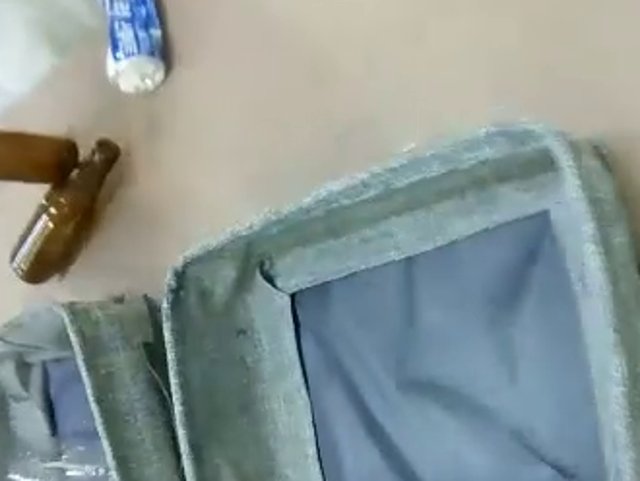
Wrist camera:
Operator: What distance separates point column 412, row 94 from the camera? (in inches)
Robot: 17.4 inches
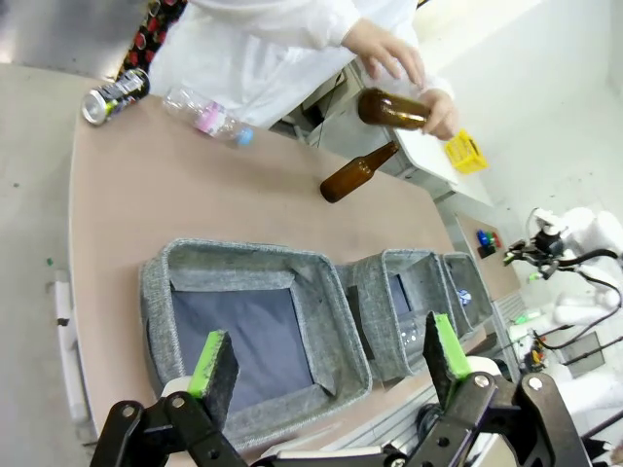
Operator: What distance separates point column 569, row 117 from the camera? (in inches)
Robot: 99.7 inches
